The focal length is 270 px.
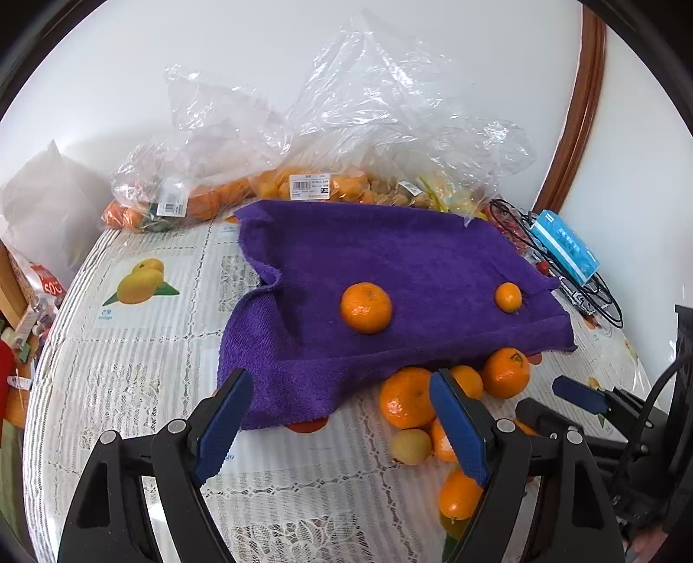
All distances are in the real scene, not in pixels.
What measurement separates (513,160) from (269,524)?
0.433 metres

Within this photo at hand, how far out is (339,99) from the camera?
197 millimetres

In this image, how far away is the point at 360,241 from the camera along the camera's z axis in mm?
311

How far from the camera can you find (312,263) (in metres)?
0.267

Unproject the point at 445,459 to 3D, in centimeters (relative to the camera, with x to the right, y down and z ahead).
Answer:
(6.5, 10.0, 13.7)

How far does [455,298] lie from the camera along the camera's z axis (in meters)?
0.267

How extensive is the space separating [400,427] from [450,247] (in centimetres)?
26.8

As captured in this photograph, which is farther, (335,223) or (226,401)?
(335,223)

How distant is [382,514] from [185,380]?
161mm

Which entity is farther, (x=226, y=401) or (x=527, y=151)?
(x=527, y=151)

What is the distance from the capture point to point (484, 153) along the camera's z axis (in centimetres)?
21.7

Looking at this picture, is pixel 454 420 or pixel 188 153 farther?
pixel 188 153

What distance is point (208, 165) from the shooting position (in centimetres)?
22.2

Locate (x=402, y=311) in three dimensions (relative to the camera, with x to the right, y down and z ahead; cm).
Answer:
(5.5, 1.0, 24.1)

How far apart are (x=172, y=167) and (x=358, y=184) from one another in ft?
0.812

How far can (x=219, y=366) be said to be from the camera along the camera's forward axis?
6.02 inches

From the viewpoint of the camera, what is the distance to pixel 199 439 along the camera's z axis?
65 millimetres
